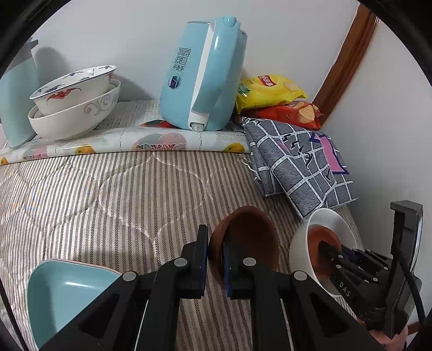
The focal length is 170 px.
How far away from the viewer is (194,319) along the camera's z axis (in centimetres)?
13.0

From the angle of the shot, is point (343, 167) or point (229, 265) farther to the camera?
point (343, 167)

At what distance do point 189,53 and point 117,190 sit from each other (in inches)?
8.85

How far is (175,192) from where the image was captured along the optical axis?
214 mm

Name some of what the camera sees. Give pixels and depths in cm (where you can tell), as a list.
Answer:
- striped quilt (107, 194): 18.3 cm
- fruit-print mat (121, 140): 21.0 cm
- dark brown bowl (251, 237): 13.0 cm
- light blue dish (64, 288)
- blue kettle (202, 75)

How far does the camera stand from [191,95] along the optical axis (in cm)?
22.3

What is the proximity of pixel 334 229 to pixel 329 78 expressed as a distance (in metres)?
0.50

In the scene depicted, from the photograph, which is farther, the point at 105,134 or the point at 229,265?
the point at 105,134

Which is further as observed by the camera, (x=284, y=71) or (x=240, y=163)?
(x=284, y=71)

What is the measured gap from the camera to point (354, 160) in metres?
0.37

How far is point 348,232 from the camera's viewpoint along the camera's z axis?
183 millimetres

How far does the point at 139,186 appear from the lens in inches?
8.04

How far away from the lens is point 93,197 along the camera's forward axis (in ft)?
0.57

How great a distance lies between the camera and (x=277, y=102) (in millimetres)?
312

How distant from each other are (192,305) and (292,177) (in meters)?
0.20

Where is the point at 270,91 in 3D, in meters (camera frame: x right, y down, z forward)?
(0.125, -0.210, 0.303)

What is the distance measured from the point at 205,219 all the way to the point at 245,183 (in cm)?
9.4

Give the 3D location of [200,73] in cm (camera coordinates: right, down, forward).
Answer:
(-1.8, -16.1, 19.4)
